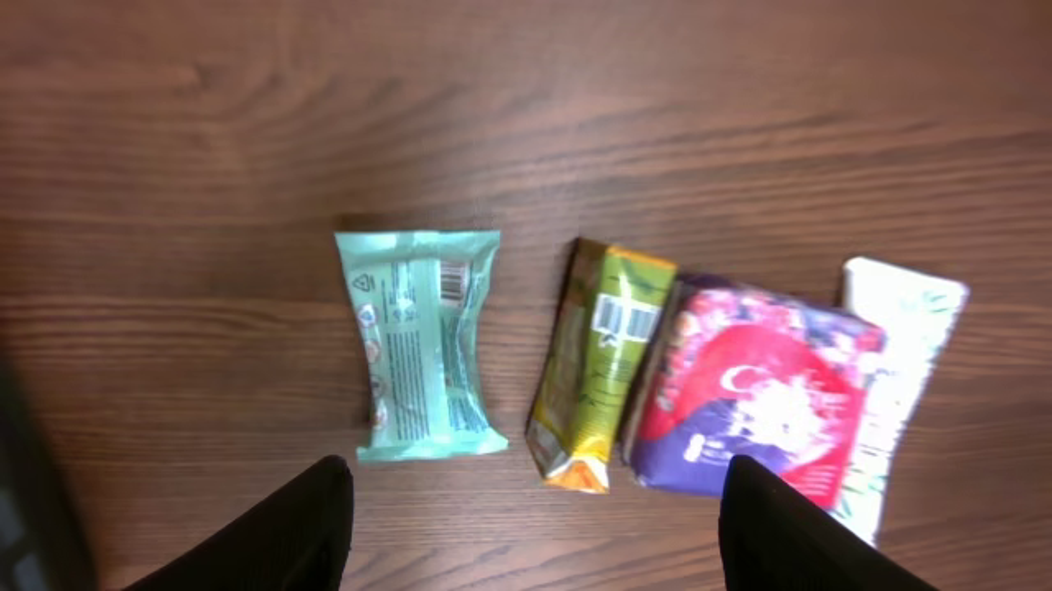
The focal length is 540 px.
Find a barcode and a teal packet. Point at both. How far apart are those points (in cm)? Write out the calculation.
Barcode: at (627, 317), depth ≈ 26.6 cm
Teal packet: at (415, 271), depth ≈ 28.6 cm
Offset in the image plane ≈ 11.2 cm
Depth offset = 28.6 − 26.6 = 2.0 cm
Distance = √(offset in the image plane² + depth offset²) = √(11.2² + 2.0²) = 11.4 cm
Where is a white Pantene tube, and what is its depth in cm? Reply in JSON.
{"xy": [911, 302], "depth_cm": 34.0}
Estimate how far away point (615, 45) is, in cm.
30.6
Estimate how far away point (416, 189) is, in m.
0.303
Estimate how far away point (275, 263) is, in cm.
29.8
